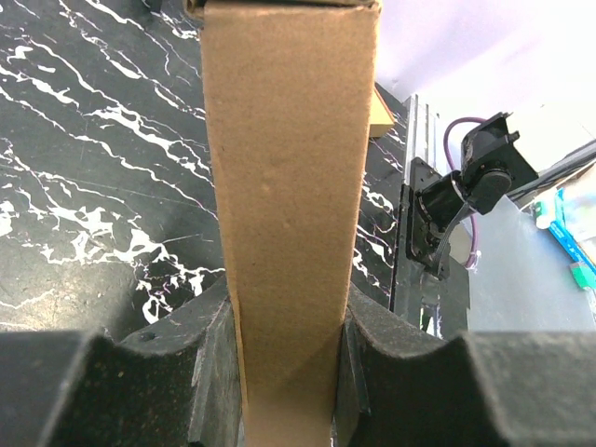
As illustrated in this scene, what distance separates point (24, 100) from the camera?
266 mm

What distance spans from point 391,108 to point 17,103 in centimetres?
52.4

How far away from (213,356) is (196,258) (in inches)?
8.28

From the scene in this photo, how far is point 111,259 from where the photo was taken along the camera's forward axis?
0.813ft

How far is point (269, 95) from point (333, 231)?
3.2 cm

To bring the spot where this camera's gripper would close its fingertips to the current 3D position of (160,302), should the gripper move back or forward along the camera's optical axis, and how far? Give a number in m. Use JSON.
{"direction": "forward", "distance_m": 0.104}

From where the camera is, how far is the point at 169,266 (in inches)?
10.55

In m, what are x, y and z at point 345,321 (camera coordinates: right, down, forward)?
(0.014, 0.025, 0.095)

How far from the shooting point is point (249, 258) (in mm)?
87

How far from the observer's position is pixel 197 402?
7.0 cm

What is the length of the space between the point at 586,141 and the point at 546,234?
470mm

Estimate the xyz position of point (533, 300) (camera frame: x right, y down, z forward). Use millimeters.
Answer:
(389, 120, 580)

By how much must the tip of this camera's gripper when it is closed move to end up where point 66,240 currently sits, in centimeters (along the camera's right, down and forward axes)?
(-14.6, -0.9, 8.8)

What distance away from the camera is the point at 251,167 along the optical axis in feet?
0.243

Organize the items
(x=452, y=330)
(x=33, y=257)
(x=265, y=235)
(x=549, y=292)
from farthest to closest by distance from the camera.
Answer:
1. (x=549, y=292)
2. (x=452, y=330)
3. (x=33, y=257)
4. (x=265, y=235)

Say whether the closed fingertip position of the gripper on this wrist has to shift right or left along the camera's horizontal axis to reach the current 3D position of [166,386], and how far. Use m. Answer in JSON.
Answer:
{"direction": "left", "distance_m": 0.016}

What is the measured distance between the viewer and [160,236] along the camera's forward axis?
276 millimetres

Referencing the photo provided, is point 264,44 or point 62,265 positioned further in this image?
point 62,265

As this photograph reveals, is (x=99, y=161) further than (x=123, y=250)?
Yes

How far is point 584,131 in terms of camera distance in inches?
14.15

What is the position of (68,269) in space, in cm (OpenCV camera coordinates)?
(-14.2, 2.8, 23.0)

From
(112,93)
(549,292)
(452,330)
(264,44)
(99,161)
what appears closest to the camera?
(264,44)

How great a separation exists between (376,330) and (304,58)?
0.189 feet

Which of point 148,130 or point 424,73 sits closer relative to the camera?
point 148,130

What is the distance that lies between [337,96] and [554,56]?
71.0 centimetres

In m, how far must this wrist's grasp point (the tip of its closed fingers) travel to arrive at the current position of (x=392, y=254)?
0.302

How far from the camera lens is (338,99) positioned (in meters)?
0.066
